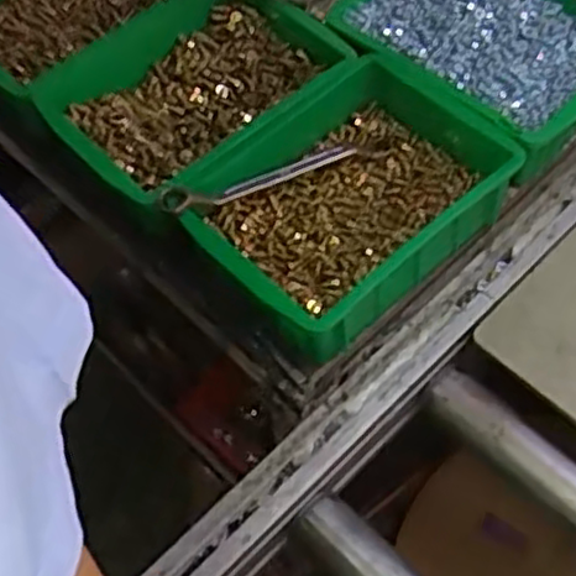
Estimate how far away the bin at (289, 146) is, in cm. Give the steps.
Edge pixels: (243, 287), (459, 103)
Physical size ≈ 24.2 cm
Size in the image = sqrt((459 - 243)^2 + (287 - 103)^2) = 284 px
Focal length ≈ 860 px
Distance from the camera = focal length * physical size / size in the image = 860 * 24.2 / 284 = 73.3 cm
